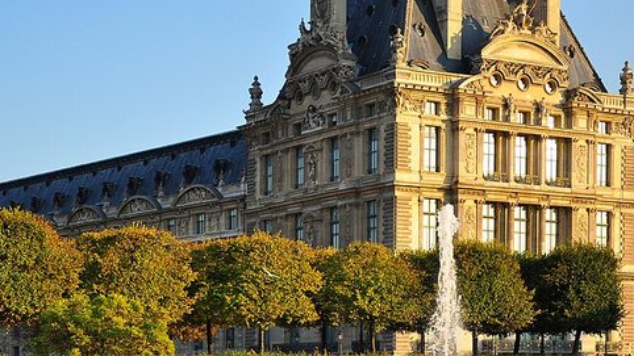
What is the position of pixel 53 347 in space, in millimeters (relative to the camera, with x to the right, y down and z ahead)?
(-9280, 5971, 60368)

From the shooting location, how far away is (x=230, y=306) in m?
73.5

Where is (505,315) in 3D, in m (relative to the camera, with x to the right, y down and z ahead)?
(8.41, 6.15, 76.49)

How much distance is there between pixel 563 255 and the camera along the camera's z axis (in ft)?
262

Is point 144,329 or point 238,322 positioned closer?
point 144,329

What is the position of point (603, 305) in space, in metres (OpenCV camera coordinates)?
(13.31, 5.93, 79.87)

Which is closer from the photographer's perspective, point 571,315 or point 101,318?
point 101,318

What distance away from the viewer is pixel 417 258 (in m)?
77.9

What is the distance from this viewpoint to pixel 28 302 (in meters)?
70.1

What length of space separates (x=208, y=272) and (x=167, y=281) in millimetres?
3062

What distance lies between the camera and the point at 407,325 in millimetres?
75785

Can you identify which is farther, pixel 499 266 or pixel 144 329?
pixel 499 266

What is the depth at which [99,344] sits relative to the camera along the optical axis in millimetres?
59654

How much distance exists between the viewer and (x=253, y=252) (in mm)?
74816

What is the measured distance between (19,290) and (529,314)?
2291 centimetres

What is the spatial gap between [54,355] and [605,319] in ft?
97.8

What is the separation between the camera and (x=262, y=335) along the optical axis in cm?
7495

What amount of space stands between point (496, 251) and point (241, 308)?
40.7 ft

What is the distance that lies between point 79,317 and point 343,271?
18.1 meters

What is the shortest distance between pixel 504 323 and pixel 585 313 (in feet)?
15.6

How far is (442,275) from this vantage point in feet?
241
